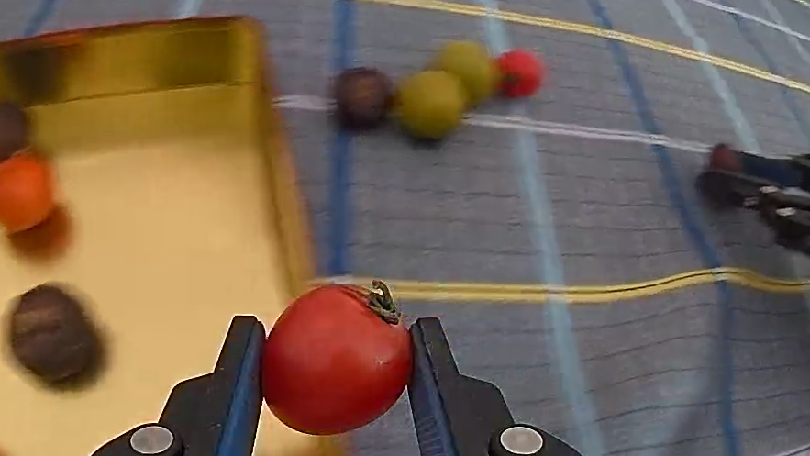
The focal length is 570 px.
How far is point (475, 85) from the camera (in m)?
0.301
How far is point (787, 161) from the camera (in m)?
0.272
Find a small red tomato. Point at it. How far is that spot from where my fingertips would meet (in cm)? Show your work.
Where the fingertips would meet: pixel (330, 331), depth ≈ 13.1 cm
Small red tomato: pixel (338, 352), depth ≈ 10.1 cm
Forward = object depth - fingertip depth = 10.1 - 13.1 = -3.0 cm
Right of the fingertips ≈ 0.1 cm
Down from the fingertips ≈ -0.4 cm
Total distance = √(forward² + right² + down²) = √((-3.0)² + 0.1² + (-0.4)²) = 3.0 cm
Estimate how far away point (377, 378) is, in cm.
10.1
